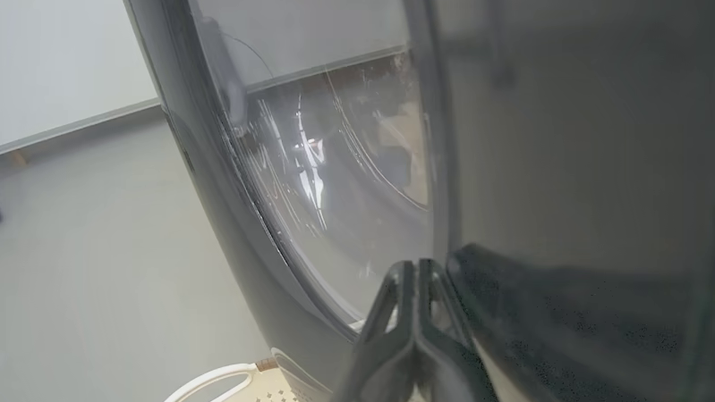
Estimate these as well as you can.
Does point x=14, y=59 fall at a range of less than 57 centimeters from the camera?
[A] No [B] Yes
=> [A] No
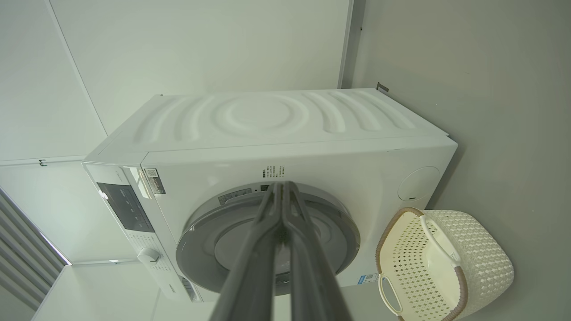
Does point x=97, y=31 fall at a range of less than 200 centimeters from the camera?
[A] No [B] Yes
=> [B] Yes
